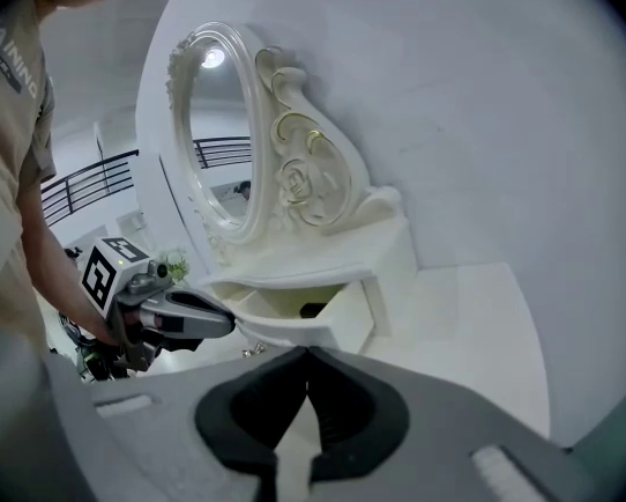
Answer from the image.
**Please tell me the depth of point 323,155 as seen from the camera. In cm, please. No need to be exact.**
approximately 22 centimeters

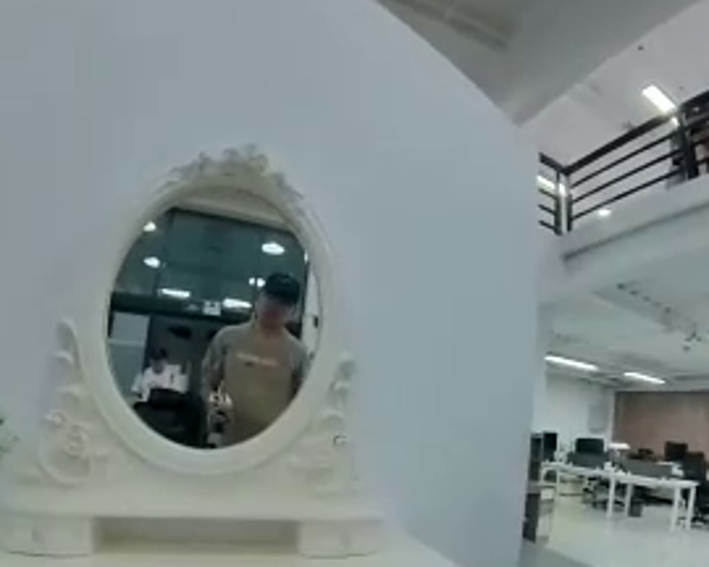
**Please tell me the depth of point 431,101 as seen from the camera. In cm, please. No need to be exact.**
approximately 129 centimeters

